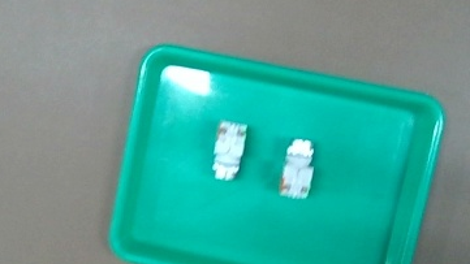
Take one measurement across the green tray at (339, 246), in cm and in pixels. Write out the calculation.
True span ≈ 33.9 cm
Edges: (125, 151), (423, 209)
Span in the image = sqrt((423 - 125)^2 + (209 - 151)^2) = 304 px
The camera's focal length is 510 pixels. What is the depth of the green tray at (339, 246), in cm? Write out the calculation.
Depth = focal length * true span / span in the image = 510 * 33.9 / 304 = 56.9 cm
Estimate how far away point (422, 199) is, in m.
0.555
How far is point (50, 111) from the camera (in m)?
0.598
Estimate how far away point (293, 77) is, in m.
0.554
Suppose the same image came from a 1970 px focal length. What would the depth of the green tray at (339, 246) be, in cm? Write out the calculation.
Depth = focal length * true span / span in the image = 1970 * 33.9 / 304 = 219.7 cm
